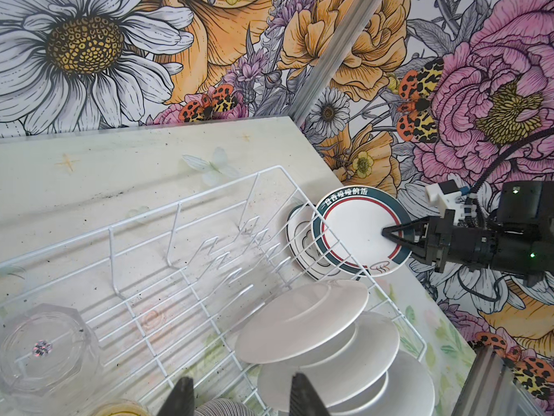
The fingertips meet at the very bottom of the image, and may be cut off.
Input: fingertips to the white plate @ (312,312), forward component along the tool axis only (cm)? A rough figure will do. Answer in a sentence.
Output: In the pointing direction, the distance still to close between the jaws and the white plate @ (312,312) is 18 cm.
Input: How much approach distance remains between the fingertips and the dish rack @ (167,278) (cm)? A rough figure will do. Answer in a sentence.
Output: The approach depth from the fingertips to the dish rack @ (167,278) is about 27 cm.
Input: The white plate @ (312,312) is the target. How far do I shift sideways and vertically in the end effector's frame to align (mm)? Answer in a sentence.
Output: To center the white plate @ (312,312) on the tool axis, the gripper moves 79 mm to the right and 122 mm down.
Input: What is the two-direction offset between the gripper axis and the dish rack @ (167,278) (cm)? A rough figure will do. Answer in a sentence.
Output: Aligning the claw with the dish rack @ (167,278) in the end effector's frame takes 11 cm to the left and 15 cm down.
